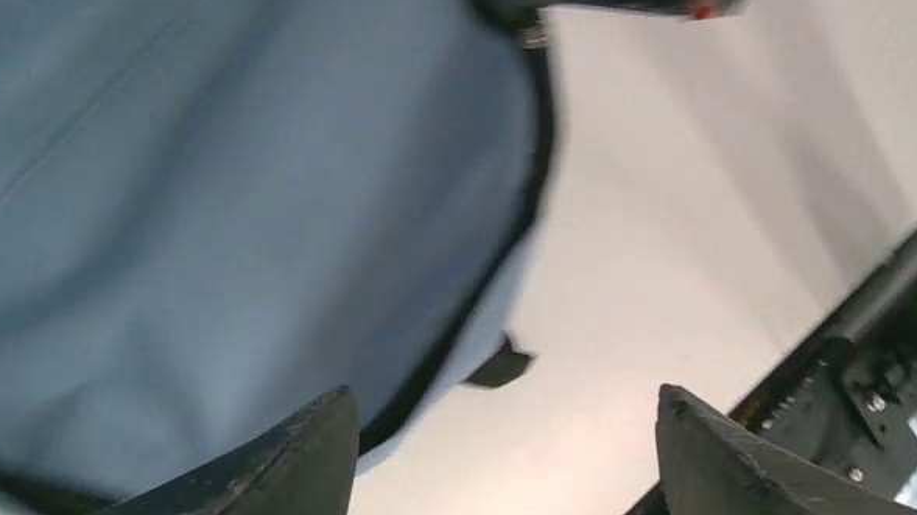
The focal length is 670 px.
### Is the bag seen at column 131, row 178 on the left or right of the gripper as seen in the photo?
left

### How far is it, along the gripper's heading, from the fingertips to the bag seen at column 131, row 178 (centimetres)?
11.4 centimetres

